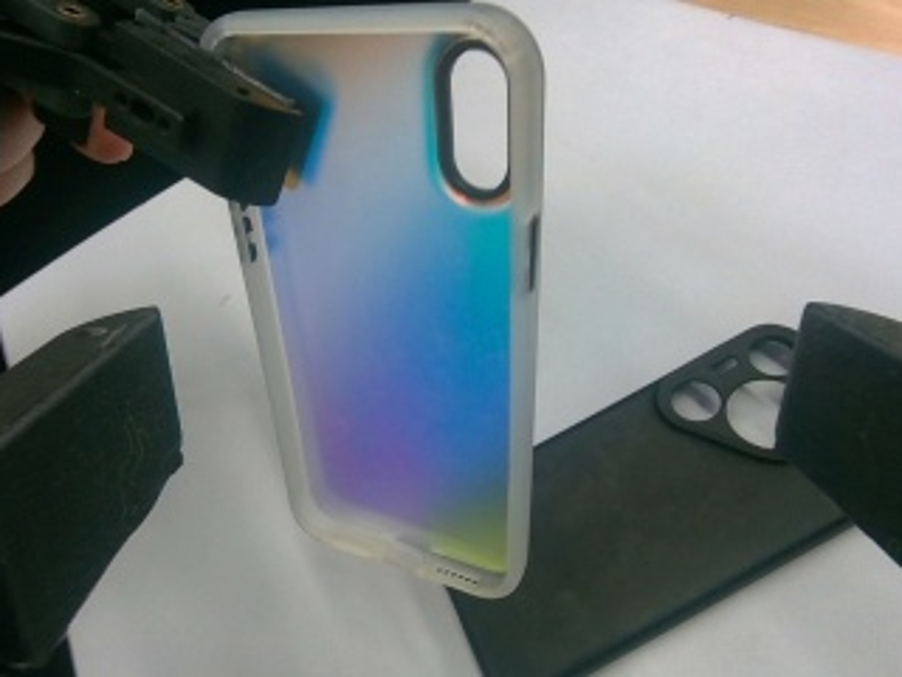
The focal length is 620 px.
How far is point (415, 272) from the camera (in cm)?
13.3
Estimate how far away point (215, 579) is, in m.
0.252
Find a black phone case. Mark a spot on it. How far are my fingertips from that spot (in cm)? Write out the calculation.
Where the fingertips would meet: at (481, 373), depth ≈ 11.2 cm
Black phone case: at (672, 514), depth ≈ 20.7 cm
Ahead = object depth - fingertip depth = 20.7 - 11.2 = 9.5 cm
Right of the fingertips ≈ 7.2 cm
Down from the fingertips ≈ 5.3 cm
Distance = sqrt(ahead^2 + right^2 + down^2) = sqrt(9.5^2 + 7.2^2 + 5.3^2) = 13.0 cm
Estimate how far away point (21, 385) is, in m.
0.065
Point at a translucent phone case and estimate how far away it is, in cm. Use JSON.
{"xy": [390, 252], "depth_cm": 13.3}
